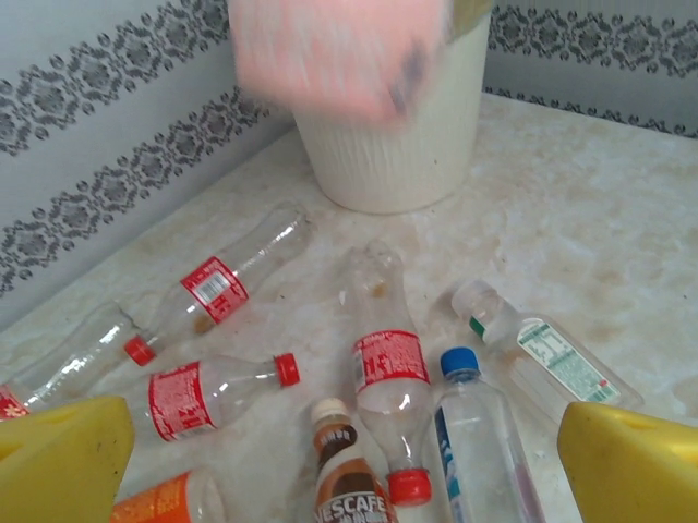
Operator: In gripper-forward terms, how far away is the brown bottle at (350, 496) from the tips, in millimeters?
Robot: 120 millimeters
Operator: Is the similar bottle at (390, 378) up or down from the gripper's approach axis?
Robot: down
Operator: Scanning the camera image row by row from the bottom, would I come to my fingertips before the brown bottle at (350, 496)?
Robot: no
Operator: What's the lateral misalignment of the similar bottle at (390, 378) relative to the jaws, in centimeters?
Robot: 3.6 centimeters right
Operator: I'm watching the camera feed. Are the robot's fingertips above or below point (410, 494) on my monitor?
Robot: above
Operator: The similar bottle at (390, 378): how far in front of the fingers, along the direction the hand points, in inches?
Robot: 7.6 inches
